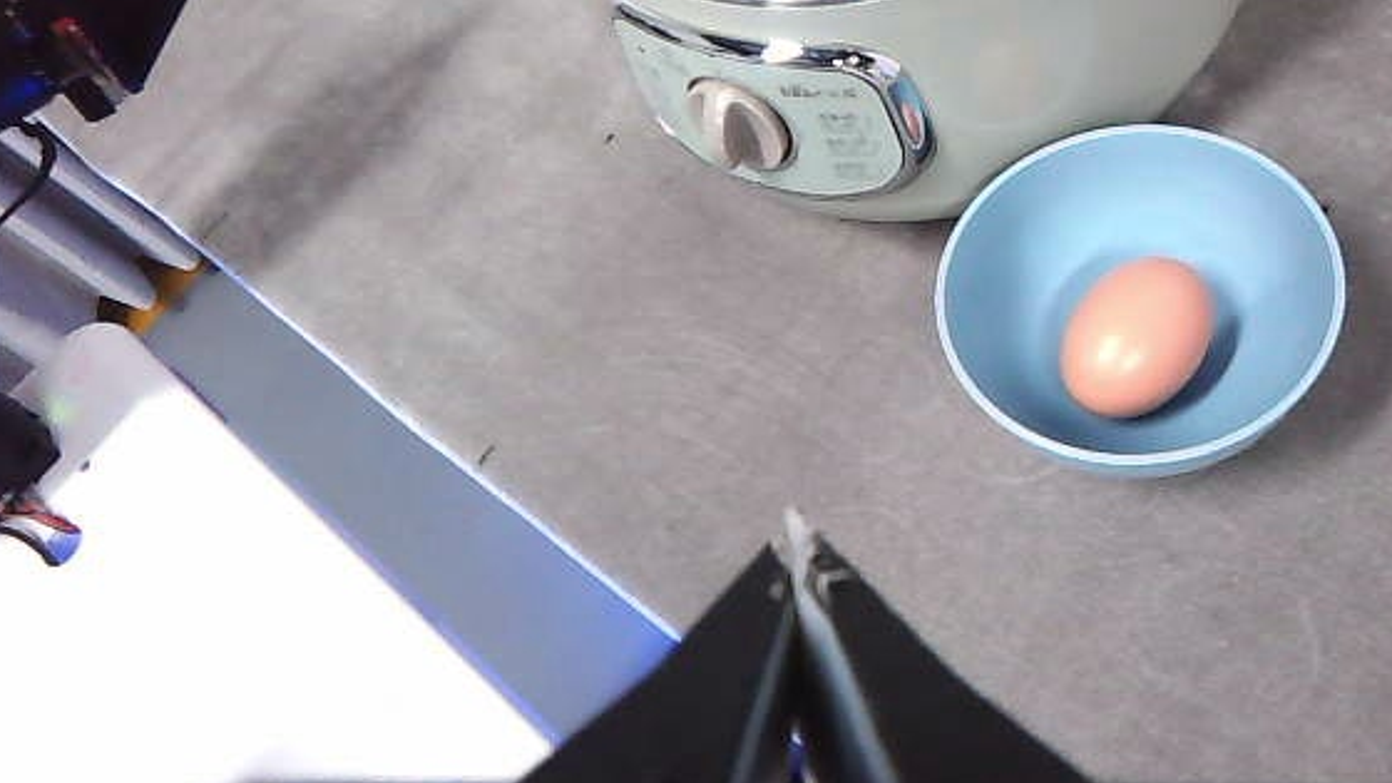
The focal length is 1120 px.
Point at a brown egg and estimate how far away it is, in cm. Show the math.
Pixel: (1134, 339)
Opposite edges: (1094, 411), (1179, 262)
Apparent size = sqrt((1179 - 1094)^2 + (411 - 262)^2) = 172 px
Actual size: about 5.6 cm
Distance from the camera = focal length * actual size / apparent size = 1120 * 5.6 / 172 = 36.5 cm
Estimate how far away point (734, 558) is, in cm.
40.2
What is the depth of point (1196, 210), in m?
0.379
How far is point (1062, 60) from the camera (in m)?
0.358
